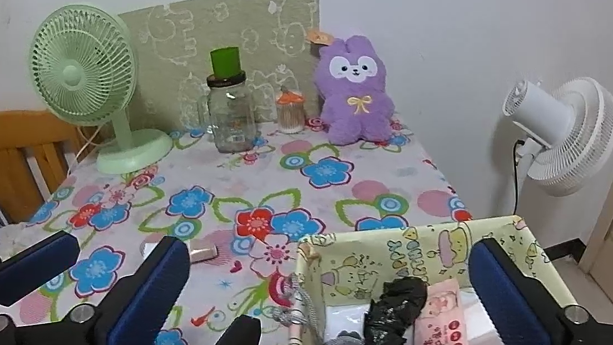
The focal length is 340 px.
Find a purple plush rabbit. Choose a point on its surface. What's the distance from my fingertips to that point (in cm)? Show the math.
Where the fingertips would meet: pixel (331, 238), depth ≈ 12.9 cm
Purple plush rabbit: pixel (351, 74), depth ≈ 62.7 cm
Ahead = object depth - fingertip depth = 62.7 - 12.9 = 49.8 cm
Right of the fingertips ≈ 4.1 cm
Down from the fingertips ≈ -16.4 cm
Distance = √(ahead² + right² + down²) = √(49.8² + 4.1² + (-16.4)²) = 52.6 cm
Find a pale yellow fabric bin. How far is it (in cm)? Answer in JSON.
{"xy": [345, 268], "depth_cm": 27.5}
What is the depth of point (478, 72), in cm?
76.1
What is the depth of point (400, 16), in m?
0.688
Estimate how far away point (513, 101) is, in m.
0.676
